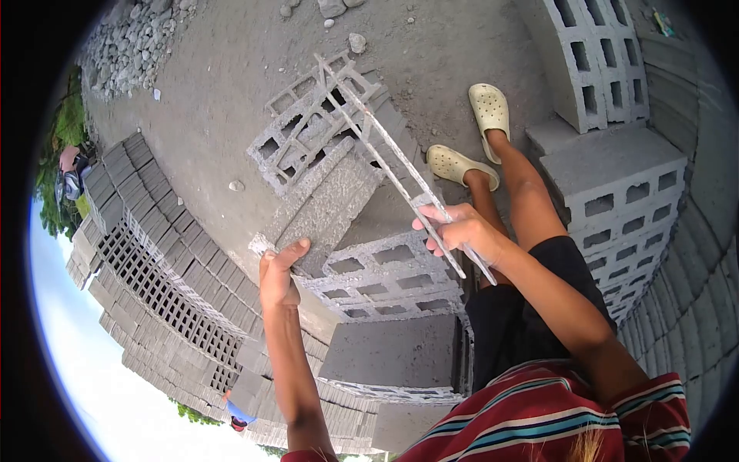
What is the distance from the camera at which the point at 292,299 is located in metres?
0.282

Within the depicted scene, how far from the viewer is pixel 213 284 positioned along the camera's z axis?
59.73 inches

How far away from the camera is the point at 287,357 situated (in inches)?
10.38

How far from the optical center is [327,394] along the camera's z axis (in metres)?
2.528

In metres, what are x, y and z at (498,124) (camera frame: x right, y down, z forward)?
(0.305, -0.331, 0.596)

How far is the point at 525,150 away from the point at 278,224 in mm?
795

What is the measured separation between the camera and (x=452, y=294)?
1.702 feet

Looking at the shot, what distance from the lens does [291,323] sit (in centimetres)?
27.6

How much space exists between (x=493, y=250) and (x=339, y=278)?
1.291 ft

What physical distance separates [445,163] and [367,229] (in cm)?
42.3

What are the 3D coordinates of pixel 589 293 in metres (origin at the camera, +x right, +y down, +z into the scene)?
(0.310, 0.092, 0.275)

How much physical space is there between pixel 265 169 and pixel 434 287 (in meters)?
0.582

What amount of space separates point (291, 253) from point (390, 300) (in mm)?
352

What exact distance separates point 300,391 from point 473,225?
0.320 meters

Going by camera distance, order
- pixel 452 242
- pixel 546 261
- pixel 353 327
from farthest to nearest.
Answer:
pixel 353 327 > pixel 546 261 > pixel 452 242

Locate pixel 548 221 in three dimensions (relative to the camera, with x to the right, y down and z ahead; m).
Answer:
(0.257, -0.024, 0.336)

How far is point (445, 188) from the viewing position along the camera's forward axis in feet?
2.904

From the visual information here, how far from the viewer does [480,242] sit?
0.242 meters

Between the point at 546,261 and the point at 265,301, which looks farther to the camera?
the point at 546,261

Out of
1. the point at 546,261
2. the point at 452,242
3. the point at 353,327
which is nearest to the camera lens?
the point at 452,242

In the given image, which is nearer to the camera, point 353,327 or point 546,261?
point 546,261

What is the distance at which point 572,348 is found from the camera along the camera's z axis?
0.221 meters
